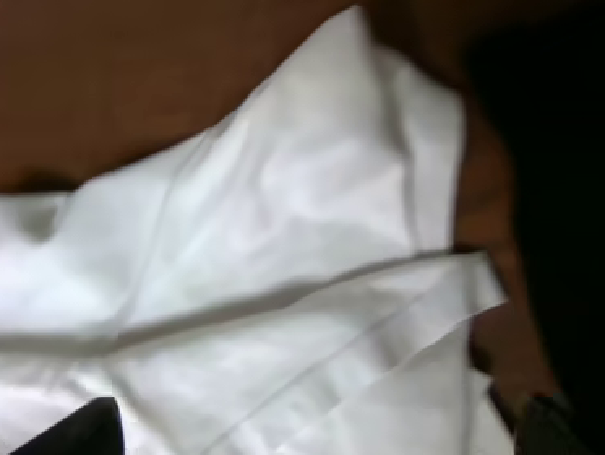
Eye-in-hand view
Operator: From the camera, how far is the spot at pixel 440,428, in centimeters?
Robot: 23.7
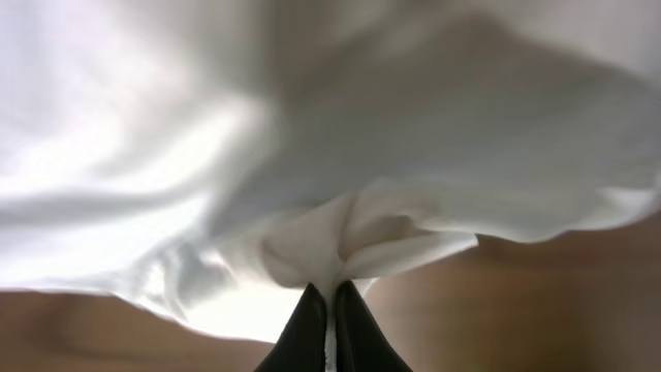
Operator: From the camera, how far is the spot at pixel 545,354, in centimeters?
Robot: 19.9
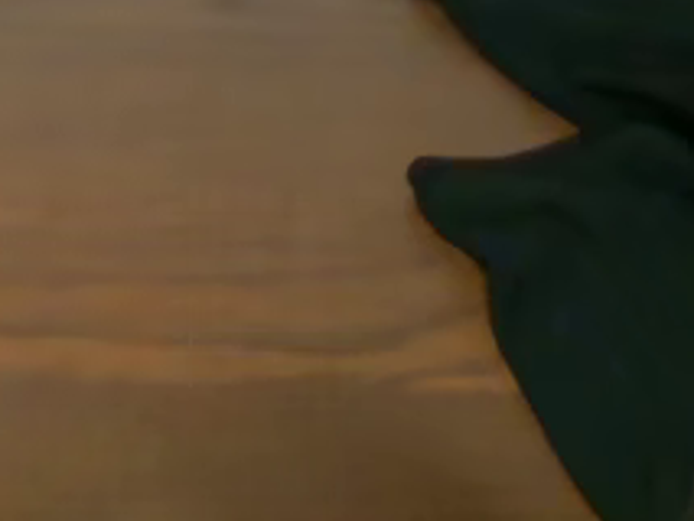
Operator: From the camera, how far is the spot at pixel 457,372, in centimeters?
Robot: 33.2
